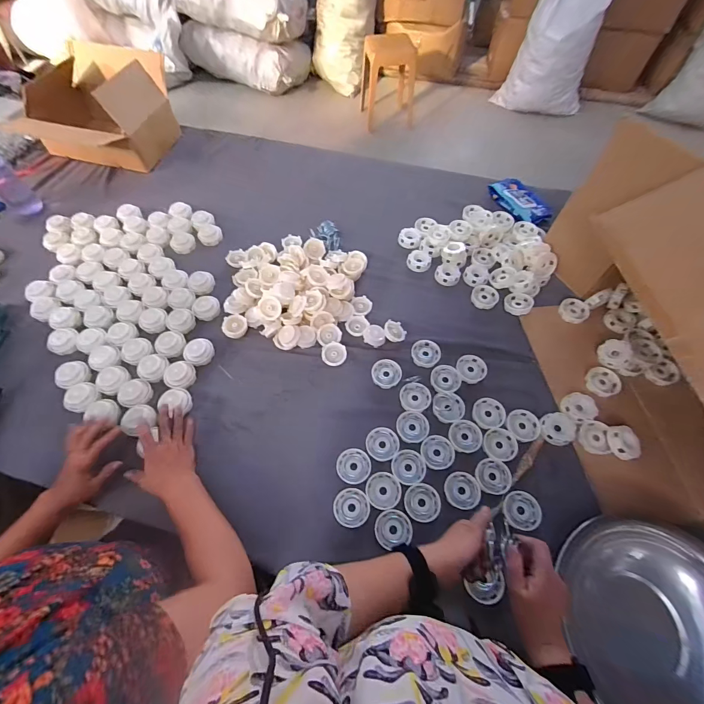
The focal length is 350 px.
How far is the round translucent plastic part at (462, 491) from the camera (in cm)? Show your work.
Endpoints: (462, 472), (462, 510)
Actual size ≈ 6.7 cm
Size in pixels = 510 − 472 = 38 px
Distance from the camera = focal length × actual size ÷ size in pixels = 350 × 6.7 ÷ 38 = 61.7 cm
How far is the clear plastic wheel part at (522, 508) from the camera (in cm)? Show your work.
Endpoints: (522, 491), (522, 531)
Actual size ≈ 6.9 cm
Size in pixels = 531 − 491 = 40 px
Distance from the camera = focal length × actual size ÷ size in pixels = 350 × 6.9 ÷ 40 = 60.4 cm
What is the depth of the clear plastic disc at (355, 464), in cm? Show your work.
Endpoints: (353, 448), (353, 485)
Actual size ≈ 6.8 cm
Size in pixels = 485 − 448 = 37 px
Distance from the camera = focal length × actual size ÷ size in pixels = 350 × 6.8 ÷ 37 = 64.3 cm
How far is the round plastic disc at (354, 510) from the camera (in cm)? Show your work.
Endpoints: (351, 488), (351, 528)
Actual size ≈ 7.1 cm
Size in pixels = 528 − 488 = 40 px
Distance from the camera = focal length × actual size ÷ size in pixels = 350 × 7.1 ÷ 40 = 62.1 cm
